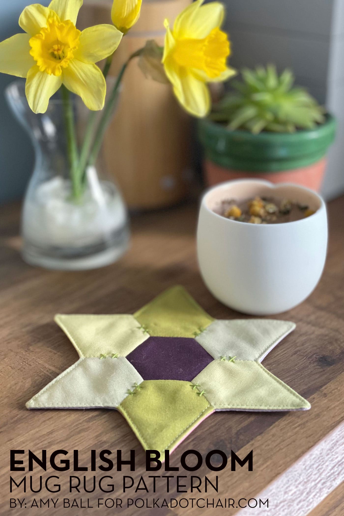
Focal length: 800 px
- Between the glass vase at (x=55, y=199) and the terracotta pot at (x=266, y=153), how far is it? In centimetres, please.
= 18.3
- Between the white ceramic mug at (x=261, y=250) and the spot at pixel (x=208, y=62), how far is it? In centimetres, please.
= 14.2
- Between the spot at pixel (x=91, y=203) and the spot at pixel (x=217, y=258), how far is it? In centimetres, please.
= 13.6
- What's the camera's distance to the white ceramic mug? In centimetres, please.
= 57.7
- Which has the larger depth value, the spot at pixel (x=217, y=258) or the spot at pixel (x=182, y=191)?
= spot at pixel (x=182, y=191)
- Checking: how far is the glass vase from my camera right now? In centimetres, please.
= 66.8
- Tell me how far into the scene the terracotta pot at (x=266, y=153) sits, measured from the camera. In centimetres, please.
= 68.4
